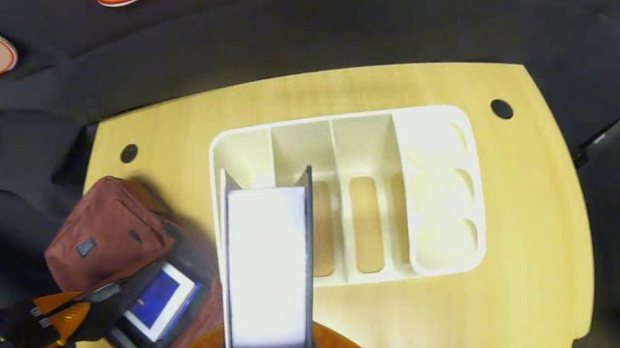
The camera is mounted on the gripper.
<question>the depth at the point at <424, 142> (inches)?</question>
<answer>around 15.5 in</answer>
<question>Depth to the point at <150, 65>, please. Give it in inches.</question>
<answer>around 18.3 in</answer>
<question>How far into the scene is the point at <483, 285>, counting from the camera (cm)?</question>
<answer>around 45.0 cm</answer>
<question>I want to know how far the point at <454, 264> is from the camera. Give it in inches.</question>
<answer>around 13.8 in</answer>
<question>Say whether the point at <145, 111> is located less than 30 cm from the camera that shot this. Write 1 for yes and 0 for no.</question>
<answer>0</answer>
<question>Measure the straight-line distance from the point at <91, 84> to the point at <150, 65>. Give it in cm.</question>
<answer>around 13.7 cm</answer>
